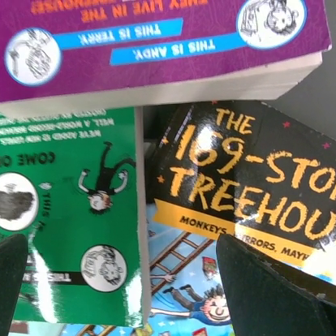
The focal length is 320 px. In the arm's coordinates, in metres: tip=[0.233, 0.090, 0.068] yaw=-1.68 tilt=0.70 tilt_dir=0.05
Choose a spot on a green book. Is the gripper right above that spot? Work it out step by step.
Green book: at (31, 186)
Spot straight below the gripper: (121, 240)
Gap right in the image ≈ -0.045 m
Gap up in the image ≈ 0.023 m
Image right, in the arm's axes = (cos(yaw), sin(yaw)) = (cos(-1.68), sin(-1.68)) = (-0.109, -0.994)
Image up, in the arm's axes = (-sin(yaw), cos(yaw)) = (0.994, -0.109)
Move = gap right × image right + gap up × image up = -0.045 × (-0.109, -0.994) + 0.023 × (0.994, -0.109) = (0.028, 0.042) m
Goal = tip + move = (0.233, 0.090) + (0.028, 0.042) = (0.261, 0.132) m
Distance to move = √(0.028² + 0.042²) = 0.050 m
Lined up (within 0.02 m)? 0.050 ≥ 0.02, so no
